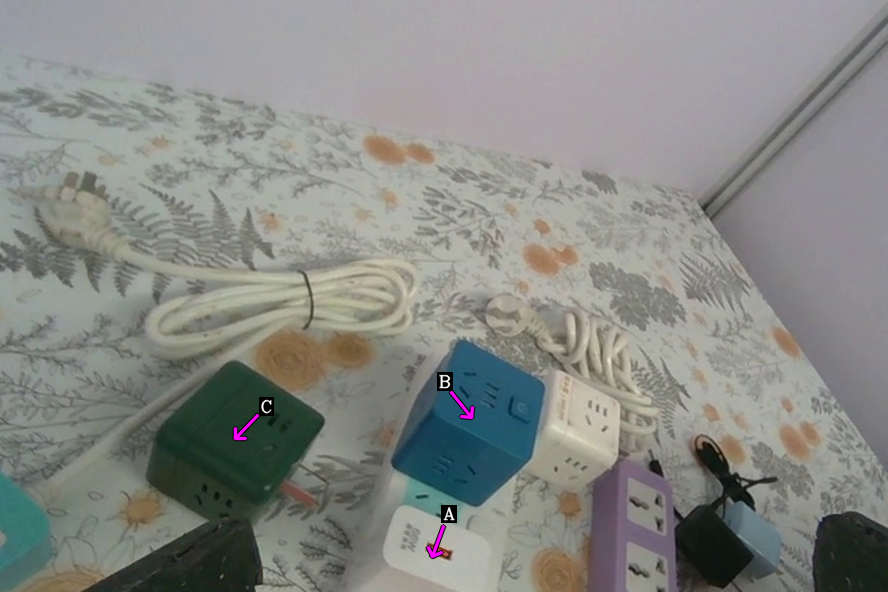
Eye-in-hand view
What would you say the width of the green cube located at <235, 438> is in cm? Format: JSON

{"result_cm": 6}

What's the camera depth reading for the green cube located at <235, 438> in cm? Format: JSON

{"result_cm": 27}

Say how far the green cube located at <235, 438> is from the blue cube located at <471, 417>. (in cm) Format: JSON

{"result_cm": 11}

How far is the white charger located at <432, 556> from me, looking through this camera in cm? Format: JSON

{"result_cm": 26}

